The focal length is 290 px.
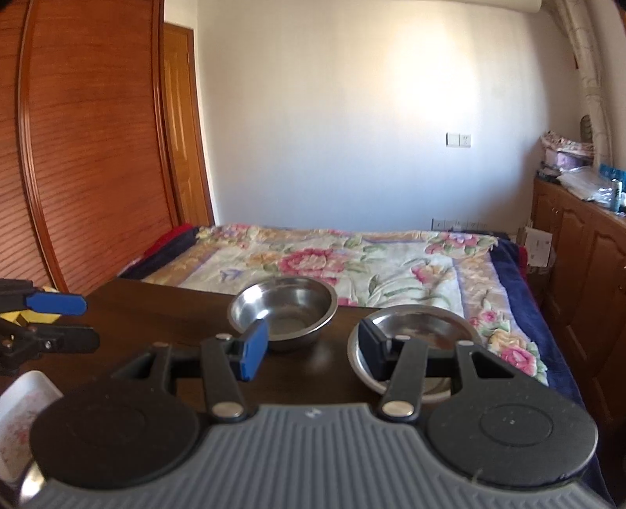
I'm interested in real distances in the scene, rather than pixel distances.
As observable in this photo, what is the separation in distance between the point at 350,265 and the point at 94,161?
1080 mm

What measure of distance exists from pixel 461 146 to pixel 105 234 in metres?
2.02

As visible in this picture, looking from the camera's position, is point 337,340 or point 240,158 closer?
point 337,340

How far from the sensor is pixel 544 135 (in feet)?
4.46

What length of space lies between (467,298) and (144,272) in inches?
45.93

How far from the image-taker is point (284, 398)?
0.25 metres

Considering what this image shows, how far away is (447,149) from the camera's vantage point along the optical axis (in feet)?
5.48

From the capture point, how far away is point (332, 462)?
38 millimetres

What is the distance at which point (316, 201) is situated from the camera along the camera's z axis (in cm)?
209.8

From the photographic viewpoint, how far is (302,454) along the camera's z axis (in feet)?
0.13

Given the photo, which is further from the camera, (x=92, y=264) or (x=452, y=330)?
(x=92, y=264)

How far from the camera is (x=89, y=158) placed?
0.79 meters

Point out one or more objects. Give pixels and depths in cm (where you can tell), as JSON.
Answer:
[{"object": "shallower bowl", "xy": [426, 337]}, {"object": "deeper bowl", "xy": [282, 309], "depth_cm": 36.6}, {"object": "wooden wardrobe", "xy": [78, 157], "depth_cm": 73.8}, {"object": "floral cover", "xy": [391, 259], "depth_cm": 110.0}, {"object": "white floral dish", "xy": [23, 407]}]

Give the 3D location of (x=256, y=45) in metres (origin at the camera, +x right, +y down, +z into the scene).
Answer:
(-0.444, -1.582, 1.710)

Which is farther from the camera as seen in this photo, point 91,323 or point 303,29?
point 303,29

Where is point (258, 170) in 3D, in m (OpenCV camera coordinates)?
(-0.445, -0.662, 2.137)

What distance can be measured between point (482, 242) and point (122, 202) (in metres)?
1.51

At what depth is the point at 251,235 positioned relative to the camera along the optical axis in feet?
4.62
